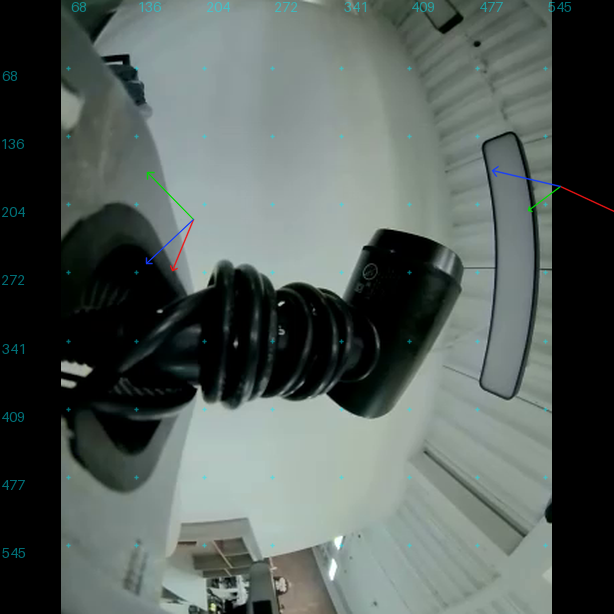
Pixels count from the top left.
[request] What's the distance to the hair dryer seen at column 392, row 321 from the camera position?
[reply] 0.115 m
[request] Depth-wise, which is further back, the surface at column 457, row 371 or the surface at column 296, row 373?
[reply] The surface at column 457, row 371
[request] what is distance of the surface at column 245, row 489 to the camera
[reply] 0.922 m
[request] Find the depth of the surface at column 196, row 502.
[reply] 0.823 m
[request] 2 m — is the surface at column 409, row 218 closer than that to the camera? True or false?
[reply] True
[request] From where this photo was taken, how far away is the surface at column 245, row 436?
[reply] 0.905 m
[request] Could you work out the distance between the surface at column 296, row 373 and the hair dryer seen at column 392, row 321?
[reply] 0.064 m
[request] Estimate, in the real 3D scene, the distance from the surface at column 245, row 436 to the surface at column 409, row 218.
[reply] 1.541 m
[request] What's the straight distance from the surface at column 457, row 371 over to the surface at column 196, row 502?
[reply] 2.009 m
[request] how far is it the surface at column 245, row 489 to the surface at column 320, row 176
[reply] 1.820 m
